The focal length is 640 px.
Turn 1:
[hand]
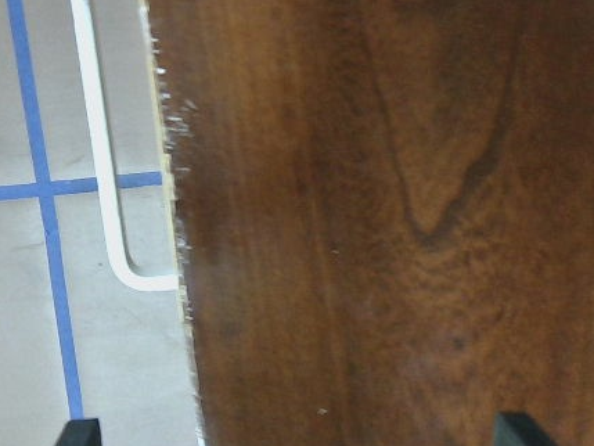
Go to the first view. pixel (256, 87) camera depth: 24.0cm
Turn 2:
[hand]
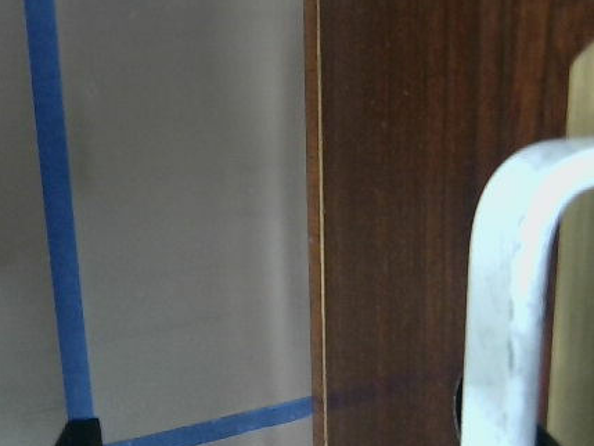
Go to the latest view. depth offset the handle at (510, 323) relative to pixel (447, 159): -6.9cm
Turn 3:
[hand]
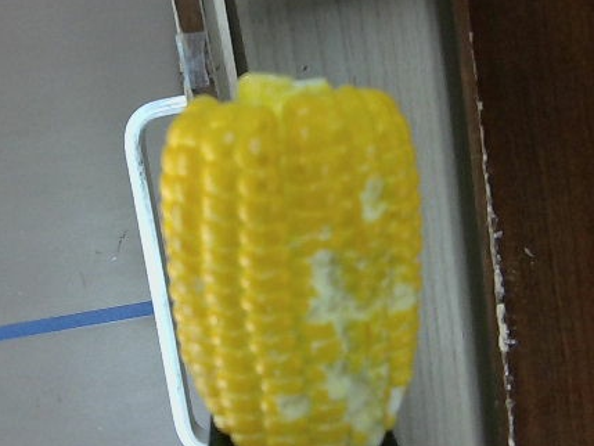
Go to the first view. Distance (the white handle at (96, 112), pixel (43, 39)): 6.0cm
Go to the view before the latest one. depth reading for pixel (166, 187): 24.5cm
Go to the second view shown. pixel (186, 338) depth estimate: 26.1cm
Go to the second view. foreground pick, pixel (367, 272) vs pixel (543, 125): pixel (543, 125)
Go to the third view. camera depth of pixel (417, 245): 12.3cm
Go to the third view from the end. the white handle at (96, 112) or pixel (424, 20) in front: pixel (424, 20)
